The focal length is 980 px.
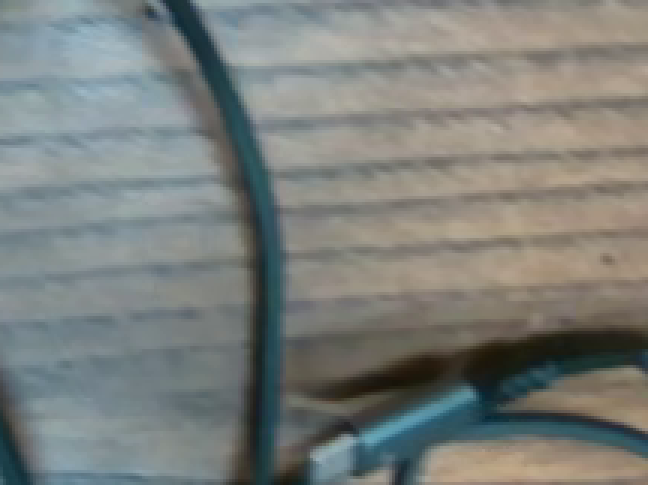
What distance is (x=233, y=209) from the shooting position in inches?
5.68

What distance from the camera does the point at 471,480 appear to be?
17.6 cm

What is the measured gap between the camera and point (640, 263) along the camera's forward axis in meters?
0.177

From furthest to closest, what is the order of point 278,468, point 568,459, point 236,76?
point 568,459
point 278,468
point 236,76

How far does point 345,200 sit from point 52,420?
0.055 metres

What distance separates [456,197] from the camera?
0.159 metres

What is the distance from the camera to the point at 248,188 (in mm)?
141

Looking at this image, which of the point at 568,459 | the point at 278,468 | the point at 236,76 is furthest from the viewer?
the point at 568,459

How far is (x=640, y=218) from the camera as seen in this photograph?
6.87 inches

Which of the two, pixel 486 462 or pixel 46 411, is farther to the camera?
pixel 486 462

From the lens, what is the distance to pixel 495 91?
156 mm

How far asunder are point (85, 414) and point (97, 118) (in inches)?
1.76

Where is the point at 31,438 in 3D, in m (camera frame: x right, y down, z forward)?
(-0.044, 0.029, 0.141)

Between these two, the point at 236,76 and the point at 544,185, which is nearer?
the point at 236,76

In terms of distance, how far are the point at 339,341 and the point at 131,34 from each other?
5.9 centimetres

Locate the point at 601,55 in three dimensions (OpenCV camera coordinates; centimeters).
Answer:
(4.2, -2.9, 16.2)

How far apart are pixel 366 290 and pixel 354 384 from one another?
0.052 feet

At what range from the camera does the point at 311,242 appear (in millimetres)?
151

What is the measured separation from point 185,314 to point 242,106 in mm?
34

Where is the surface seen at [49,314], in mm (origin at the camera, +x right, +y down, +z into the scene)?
(-39, 10, 137)

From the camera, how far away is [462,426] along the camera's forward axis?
157 millimetres

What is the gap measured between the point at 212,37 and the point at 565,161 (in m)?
0.062

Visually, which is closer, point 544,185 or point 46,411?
point 46,411
